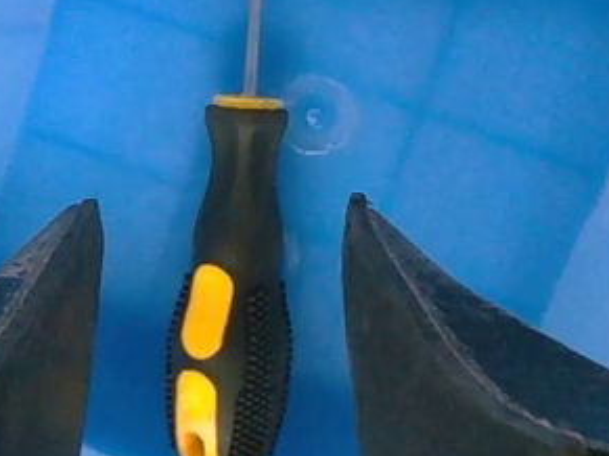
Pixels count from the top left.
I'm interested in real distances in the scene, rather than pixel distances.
Kindly provide the distance between the spot at pixel (143, 318) and the spot at pixel (603, 411).
about 149 mm

Kindly provide the distance between the spot at pixel (440, 365) and the spot at pixel (444, 283).
about 26 mm

Kindly provide the distance between the spot at pixel (321, 189) and the spot at pixel (551, 312).
about 57 mm

Camera distance of the spot at pixel (603, 411)?
about 75 mm

Please tell me the depth of the spot at pixel (128, 252) as seen from the camera.
about 207 mm

What's the camera's distance to the spot at pixel (440, 365)?
about 87 mm

Determine whether the spot at pixel (444, 283) is located at a distance greater than 200 mm from the camera.
no

From this vantage point, how far off is the spot at pixel (551, 312)?
about 205 mm

